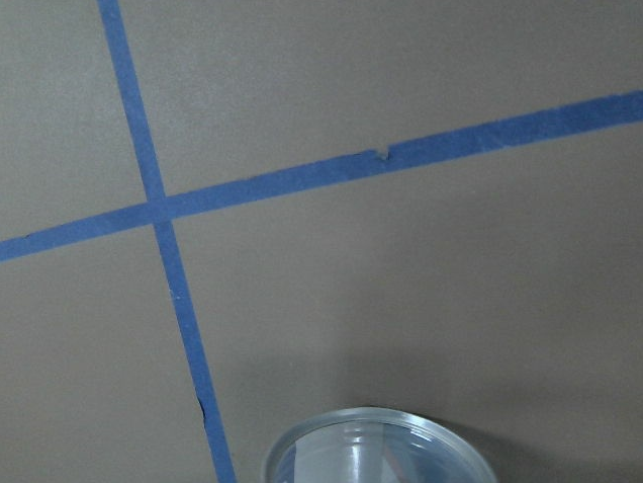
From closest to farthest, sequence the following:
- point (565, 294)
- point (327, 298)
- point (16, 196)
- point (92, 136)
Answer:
point (565, 294) → point (327, 298) → point (92, 136) → point (16, 196)

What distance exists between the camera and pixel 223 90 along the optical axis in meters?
0.191

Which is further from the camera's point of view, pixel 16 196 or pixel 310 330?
pixel 16 196

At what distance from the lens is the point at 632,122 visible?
0.150 metres

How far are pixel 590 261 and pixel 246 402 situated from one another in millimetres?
152

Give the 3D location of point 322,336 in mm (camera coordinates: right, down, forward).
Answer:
(0, 40, 195)

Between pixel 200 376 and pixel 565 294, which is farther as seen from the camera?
pixel 200 376

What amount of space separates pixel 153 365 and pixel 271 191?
4.16 inches

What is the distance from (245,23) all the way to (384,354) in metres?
0.142

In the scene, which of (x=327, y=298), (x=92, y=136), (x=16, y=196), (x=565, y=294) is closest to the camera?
(x=565, y=294)

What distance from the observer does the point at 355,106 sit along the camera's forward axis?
0.578ft

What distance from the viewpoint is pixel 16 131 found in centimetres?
22.8

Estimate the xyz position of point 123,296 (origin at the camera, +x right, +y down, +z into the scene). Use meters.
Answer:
(-0.094, 0.026, 0.224)

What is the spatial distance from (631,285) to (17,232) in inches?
10.73

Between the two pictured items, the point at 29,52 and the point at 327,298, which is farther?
the point at 29,52

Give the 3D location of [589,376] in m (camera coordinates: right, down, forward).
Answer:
(0.095, 0.048, 0.166)

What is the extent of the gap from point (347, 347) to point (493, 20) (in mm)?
132

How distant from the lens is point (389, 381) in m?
0.189

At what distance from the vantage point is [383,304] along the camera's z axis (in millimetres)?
185

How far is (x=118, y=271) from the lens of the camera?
0.731 ft

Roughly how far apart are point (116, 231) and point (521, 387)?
0.608 ft

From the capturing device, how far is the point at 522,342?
0.562 feet

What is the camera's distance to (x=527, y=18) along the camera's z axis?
6.07 inches
